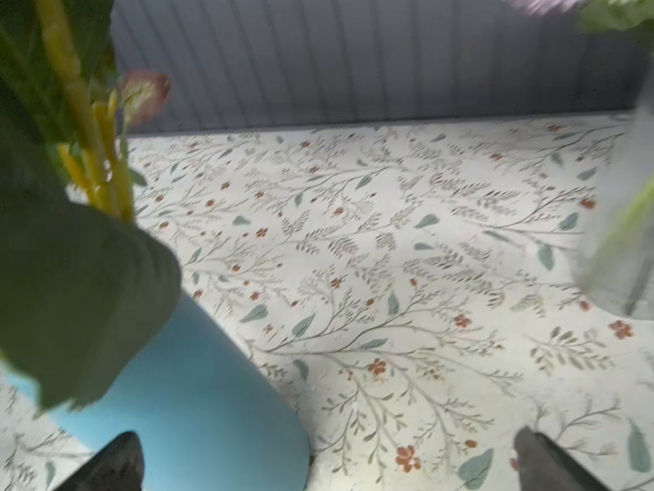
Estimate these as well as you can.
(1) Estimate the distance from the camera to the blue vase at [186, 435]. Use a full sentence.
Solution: The distance between the lens and the blue vase at [186, 435] is 19.6cm.
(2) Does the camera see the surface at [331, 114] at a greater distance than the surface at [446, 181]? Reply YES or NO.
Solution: YES.
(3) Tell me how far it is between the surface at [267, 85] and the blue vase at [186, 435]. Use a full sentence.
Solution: The direct distance between the surface at [267, 85] and the blue vase at [186, 435] works out to 60.7cm.
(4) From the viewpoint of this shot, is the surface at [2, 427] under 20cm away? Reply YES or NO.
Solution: NO.
